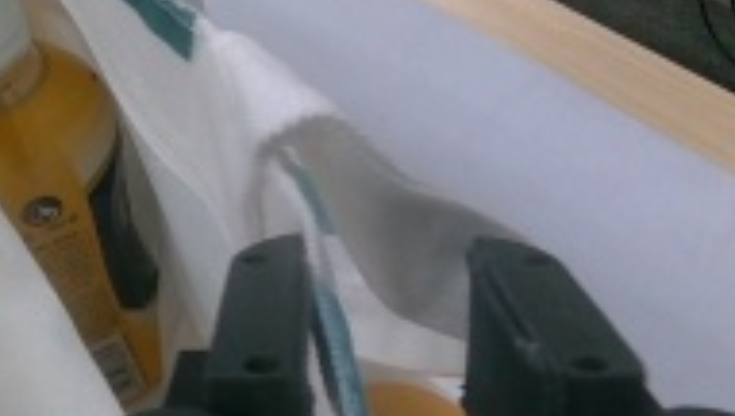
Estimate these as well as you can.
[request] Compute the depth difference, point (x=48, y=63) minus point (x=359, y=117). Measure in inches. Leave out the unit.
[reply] -7
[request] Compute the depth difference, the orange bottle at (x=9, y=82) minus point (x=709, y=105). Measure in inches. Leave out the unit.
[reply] -9
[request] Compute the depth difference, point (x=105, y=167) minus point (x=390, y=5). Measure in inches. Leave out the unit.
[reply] -9
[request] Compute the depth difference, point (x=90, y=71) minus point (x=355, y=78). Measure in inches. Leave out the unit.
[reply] -8
